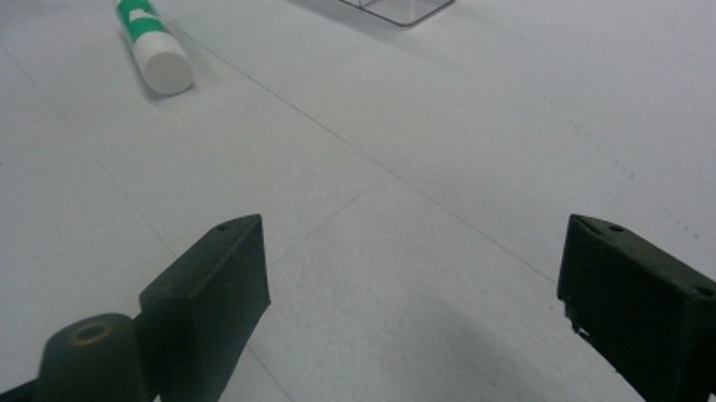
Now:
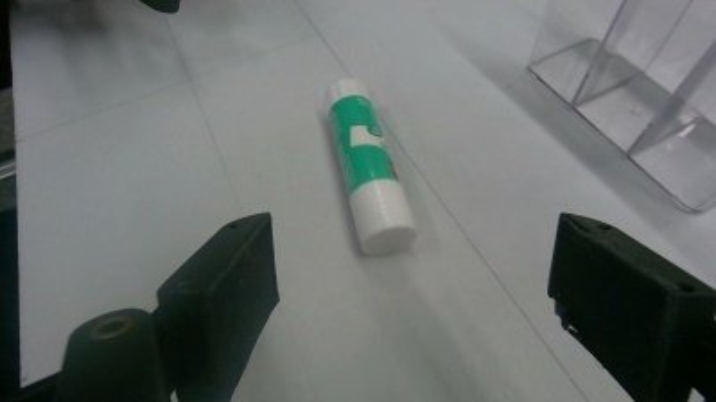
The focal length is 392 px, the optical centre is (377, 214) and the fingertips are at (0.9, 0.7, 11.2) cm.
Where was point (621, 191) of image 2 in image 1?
[359, 27]
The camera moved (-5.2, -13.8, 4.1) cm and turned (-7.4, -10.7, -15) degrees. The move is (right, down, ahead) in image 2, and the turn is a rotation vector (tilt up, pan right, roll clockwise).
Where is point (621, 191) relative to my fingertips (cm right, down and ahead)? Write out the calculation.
Match in image 1: (359, 27)
Lens distortion: small
Without the rotation = (359, 27) rotated by (7.4, 10.7, 15) degrees = (495, -32)
Shift in y = -32 - 191 = -223 px
Pixels from centre = -32 - 214 = -246 px
Depth = (focal length * move down - pixels from centre * move ahead) / shift = (392 * (-13.8) - (-246) * 4.1) / (-223) = (-5409.6 - (-1008.6)) / (-223) = -4401 / (-223) = 19.7 cm
Right of the camera = (x - centre x) * depth / focal length = (621 - 377) * 19.7 / 392 = 12.3 cm
Down from the camera = (y - centre y) * depth / focal length = (191 - 214) * 19.7 / 392 = -1.2 cm
Offset = (right, down, depth) - fingertips = (12.3, -1.2, 19.7) - (0.9, 0.7, 11.2) = (11.4, -1.9, 8.5) cm
Between the fingers? no
